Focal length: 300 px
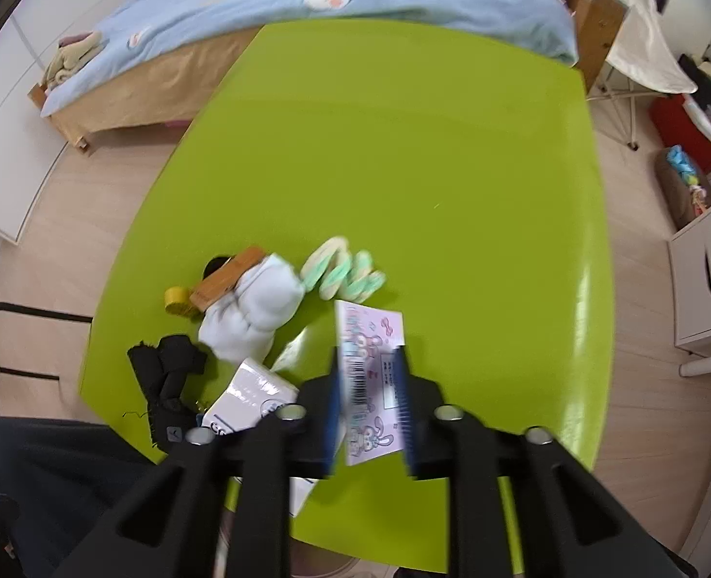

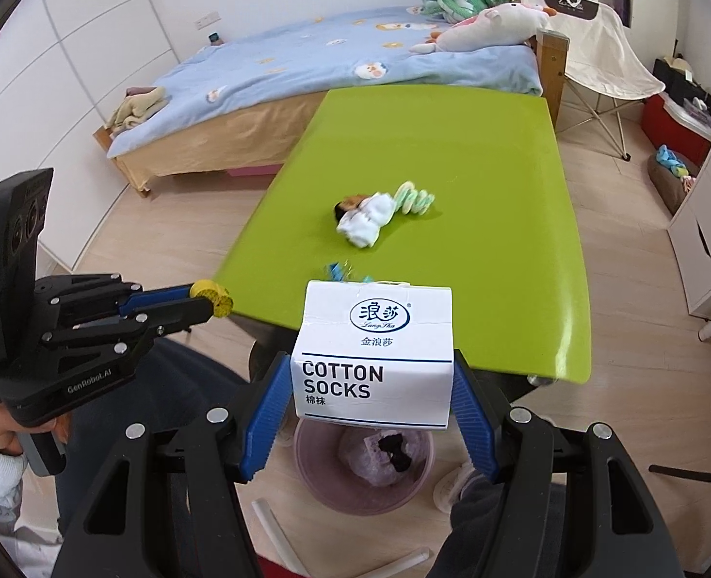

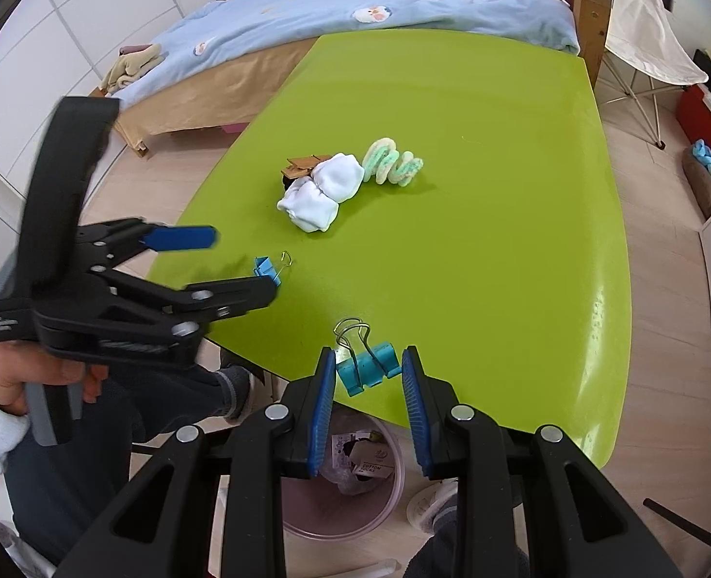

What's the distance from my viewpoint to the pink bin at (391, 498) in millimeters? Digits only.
286
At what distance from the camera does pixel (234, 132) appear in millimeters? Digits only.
1028
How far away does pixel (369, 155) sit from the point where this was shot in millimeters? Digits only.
215
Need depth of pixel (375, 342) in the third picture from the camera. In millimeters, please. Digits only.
189
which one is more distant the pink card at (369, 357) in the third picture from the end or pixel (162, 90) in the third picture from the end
pixel (162, 90) in the third picture from the end
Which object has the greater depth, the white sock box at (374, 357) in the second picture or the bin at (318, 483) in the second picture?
bin
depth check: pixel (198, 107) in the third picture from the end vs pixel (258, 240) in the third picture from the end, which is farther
pixel (198, 107) in the third picture from the end
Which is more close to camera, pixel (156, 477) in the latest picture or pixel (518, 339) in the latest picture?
pixel (156, 477) in the latest picture
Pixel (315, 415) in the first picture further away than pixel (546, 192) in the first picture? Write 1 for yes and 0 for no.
0
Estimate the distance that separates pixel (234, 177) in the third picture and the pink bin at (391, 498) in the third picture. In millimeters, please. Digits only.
405
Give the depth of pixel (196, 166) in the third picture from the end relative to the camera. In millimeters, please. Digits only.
241
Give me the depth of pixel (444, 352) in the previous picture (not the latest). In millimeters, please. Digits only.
111
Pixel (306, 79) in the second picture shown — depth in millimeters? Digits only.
633
